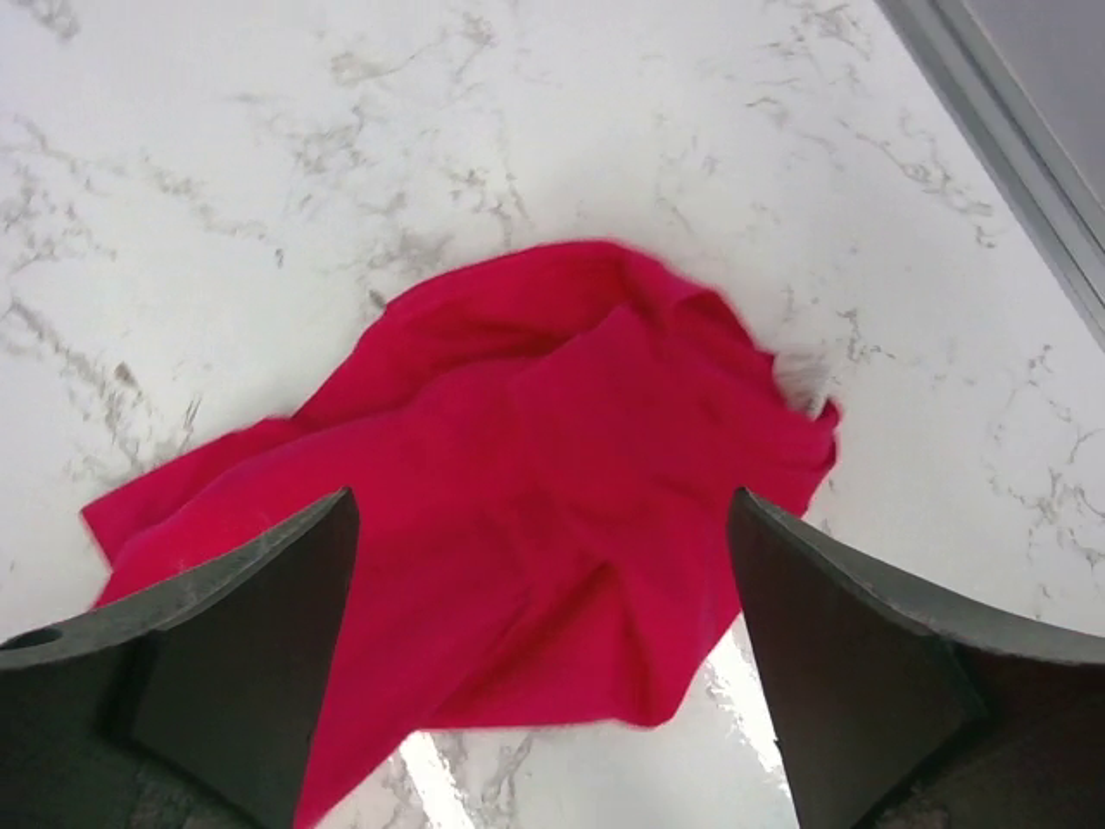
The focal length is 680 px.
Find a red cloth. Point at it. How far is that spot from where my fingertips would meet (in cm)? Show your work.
Where the fingertips would meet: at (540, 510), depth ≈ 14.9 cm
Red cloth: at (546, 423), depth ≈ 27.7 cm
Ahead = object depth − fingertip depth = 27.7 − 14.9 = 12.8 cm
Right of the fingertips ≈ 0.1 cm
Down from the fingertips ≈ -1.7 cm
Straight-line distance = √(ahead² + right² + down²) = √(12.8² + 0.1² + (-1.7)²) = 12.9 cm
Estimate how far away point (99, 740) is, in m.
0.07
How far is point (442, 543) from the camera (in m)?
0.28
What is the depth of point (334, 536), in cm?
13.4
